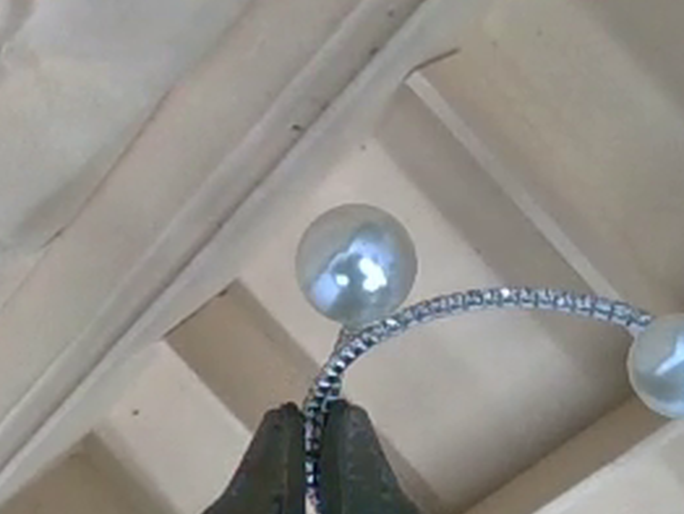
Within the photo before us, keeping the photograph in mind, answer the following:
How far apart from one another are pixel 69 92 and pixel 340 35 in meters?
0.043

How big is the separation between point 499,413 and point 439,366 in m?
0.017

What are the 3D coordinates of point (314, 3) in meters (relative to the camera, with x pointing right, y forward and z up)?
(-0.004, 0.162, 0.039)

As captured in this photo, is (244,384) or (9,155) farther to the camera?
(244,384)

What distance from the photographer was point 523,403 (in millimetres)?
228

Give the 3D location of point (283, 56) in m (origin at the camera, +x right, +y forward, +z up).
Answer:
(-0.009, 0.166, 0.032)

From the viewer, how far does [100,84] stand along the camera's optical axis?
0.146 metres

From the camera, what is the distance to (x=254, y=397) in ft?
0.747

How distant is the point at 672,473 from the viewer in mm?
218

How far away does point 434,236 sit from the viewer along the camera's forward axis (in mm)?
224

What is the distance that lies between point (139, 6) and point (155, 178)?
49 mm

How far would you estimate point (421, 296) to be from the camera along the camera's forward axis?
0.753ft

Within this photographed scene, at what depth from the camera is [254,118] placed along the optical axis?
171 millimetres

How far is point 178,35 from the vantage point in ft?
0.483

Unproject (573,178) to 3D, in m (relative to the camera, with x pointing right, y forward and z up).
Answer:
(0.046, 0.204, 0.015)

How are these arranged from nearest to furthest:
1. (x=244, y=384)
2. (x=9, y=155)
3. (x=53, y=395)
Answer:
1. (x=9, y=155)
2. (x=53, y=395)
3. (x=244, y=384)

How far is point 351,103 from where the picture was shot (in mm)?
169

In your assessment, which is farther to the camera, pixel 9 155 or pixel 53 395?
pixel 53 395

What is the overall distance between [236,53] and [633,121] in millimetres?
81

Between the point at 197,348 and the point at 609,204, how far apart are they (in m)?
0.093

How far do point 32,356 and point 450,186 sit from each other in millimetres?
93

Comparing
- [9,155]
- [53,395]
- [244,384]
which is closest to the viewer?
[9,155]
